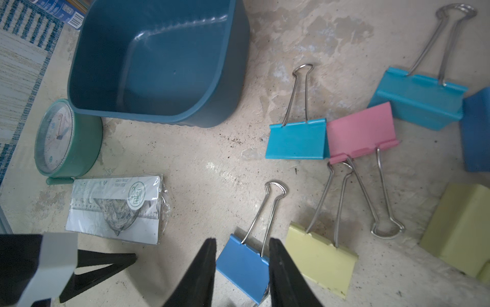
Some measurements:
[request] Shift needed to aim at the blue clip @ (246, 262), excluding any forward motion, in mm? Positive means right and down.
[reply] [4, 75]
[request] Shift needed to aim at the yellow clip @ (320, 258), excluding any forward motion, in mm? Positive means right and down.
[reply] [61, 42]
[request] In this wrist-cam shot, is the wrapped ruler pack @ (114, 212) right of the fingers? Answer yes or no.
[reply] No.
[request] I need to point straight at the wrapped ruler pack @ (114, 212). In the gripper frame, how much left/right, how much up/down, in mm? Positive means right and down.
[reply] [-198, 107]
